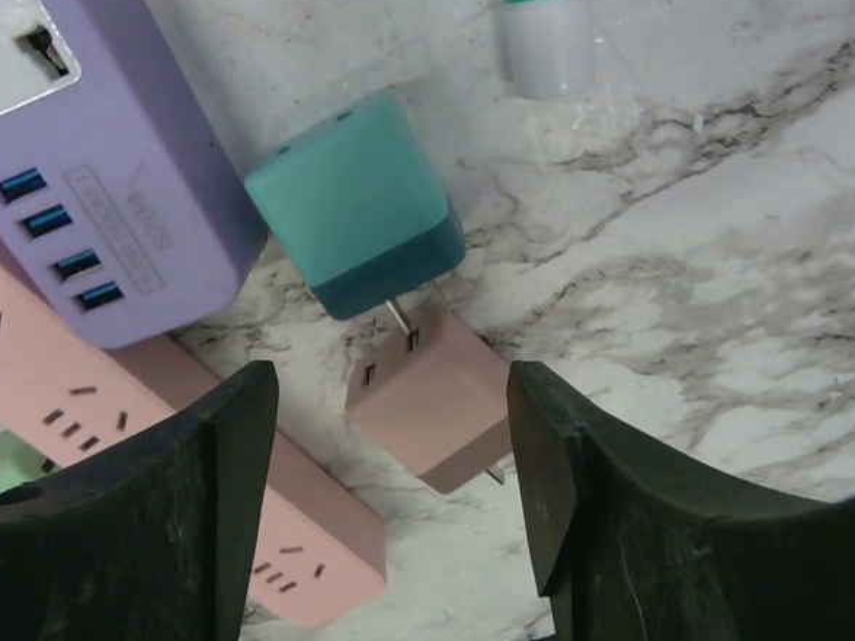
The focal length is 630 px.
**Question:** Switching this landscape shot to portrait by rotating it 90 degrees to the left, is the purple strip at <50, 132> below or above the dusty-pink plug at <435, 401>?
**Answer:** Below

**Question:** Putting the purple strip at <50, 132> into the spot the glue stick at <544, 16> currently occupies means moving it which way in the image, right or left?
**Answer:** Right

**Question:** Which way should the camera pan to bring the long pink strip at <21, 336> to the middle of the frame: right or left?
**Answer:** Left

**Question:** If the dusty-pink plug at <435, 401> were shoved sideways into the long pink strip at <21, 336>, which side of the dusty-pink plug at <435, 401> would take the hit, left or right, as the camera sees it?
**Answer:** Left

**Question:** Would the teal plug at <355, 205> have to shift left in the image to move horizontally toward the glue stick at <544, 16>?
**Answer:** No

